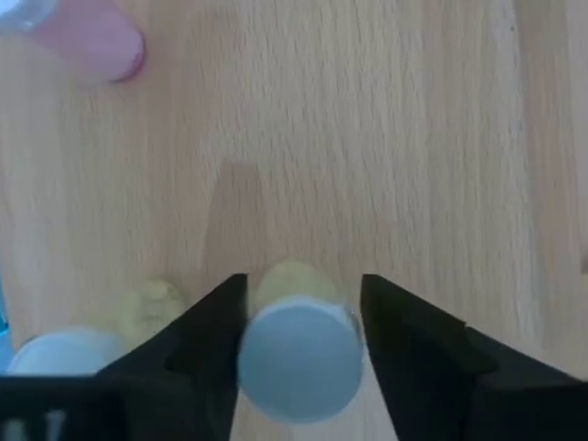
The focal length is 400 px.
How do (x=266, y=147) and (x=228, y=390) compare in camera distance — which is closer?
(x=228, y=390)

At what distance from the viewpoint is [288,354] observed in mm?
79

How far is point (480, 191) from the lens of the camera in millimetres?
140

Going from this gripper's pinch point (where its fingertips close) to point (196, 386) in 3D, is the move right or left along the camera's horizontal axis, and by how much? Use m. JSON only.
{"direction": "left", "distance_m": 0.018}

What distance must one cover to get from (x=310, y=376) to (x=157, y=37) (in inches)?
4.83

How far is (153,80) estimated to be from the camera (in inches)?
5.44

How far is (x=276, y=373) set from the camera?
0.262ft

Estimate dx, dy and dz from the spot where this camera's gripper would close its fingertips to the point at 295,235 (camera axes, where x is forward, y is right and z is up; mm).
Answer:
(34, -5, 12)

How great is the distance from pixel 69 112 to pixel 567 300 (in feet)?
0.752

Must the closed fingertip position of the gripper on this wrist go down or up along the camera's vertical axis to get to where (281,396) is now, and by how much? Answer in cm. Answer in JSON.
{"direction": "down", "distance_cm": 1.8}

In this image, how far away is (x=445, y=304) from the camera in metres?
0.144

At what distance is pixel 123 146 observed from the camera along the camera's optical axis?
141mm

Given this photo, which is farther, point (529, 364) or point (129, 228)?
point (129, 228)

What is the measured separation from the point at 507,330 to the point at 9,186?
190 mm

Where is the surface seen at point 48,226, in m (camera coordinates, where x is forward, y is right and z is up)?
(0.144, -0.093, -0.002)

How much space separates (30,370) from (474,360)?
0.090 meters

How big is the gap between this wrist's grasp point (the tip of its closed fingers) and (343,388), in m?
0.034

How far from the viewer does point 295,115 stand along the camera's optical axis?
0.139m

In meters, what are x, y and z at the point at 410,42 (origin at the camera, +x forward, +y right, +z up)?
(0.135, 0.039, 0.060)

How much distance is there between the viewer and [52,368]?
8.4cm

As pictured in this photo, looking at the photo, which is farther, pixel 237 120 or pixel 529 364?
pixel 237 120

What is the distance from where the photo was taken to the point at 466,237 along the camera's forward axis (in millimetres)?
142

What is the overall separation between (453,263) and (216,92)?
0.340 ft

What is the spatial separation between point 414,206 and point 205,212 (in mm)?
75

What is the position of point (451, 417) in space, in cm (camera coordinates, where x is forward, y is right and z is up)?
(6.7, 2.6, -3.3)
